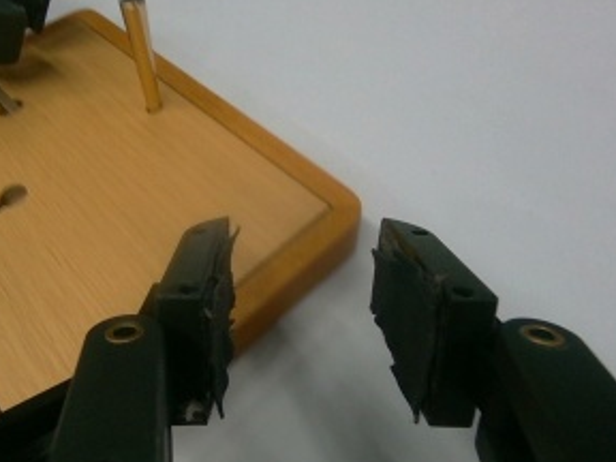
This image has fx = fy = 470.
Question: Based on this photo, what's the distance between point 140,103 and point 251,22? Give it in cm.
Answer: 9.5

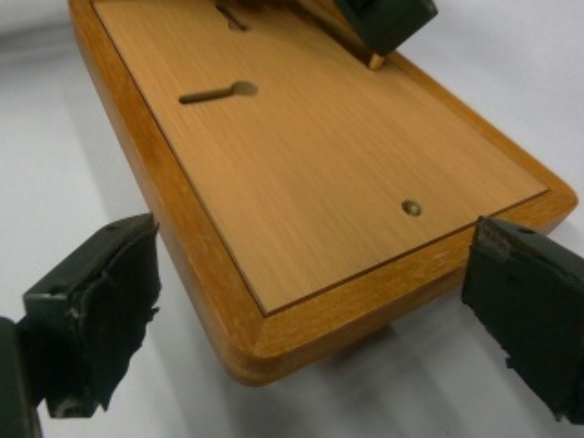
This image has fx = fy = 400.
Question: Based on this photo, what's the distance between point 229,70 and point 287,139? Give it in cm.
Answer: 5.0

